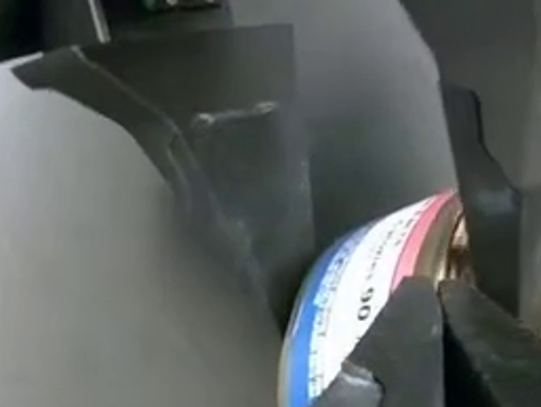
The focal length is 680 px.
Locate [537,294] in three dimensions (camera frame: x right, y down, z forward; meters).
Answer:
(0.046, 0.016, 0.111)

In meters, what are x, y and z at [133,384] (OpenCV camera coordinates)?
(-0.040, 0.054, 0.209)

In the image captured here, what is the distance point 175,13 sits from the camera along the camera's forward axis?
14.7 centimetres

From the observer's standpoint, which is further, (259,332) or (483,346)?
(259,332)

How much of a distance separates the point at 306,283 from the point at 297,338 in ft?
0.047

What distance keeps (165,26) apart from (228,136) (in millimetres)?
26

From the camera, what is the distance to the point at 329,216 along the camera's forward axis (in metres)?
0.217

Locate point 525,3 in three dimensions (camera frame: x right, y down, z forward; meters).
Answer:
(0.036, -0.028, 0.091)

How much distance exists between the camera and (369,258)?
13.1cm

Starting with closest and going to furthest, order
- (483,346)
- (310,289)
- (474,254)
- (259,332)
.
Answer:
(483,346) < (474,254) < (310,289) < (259,332)

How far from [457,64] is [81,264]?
0.161 metres

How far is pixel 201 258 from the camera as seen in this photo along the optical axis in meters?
0.221

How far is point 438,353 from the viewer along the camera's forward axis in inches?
2.94

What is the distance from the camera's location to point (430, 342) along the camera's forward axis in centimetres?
7.7

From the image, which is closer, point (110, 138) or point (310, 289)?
point (310, 289)

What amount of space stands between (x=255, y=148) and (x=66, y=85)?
0.135 ft

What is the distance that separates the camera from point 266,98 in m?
0.159

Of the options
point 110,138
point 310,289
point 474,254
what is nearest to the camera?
point 474,254

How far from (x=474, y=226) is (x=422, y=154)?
111mm

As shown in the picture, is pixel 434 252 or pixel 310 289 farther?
pixel 310 289

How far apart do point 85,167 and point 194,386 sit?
8.7 centimetres

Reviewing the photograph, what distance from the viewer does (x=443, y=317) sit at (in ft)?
0.276

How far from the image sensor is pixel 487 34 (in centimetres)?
9.6
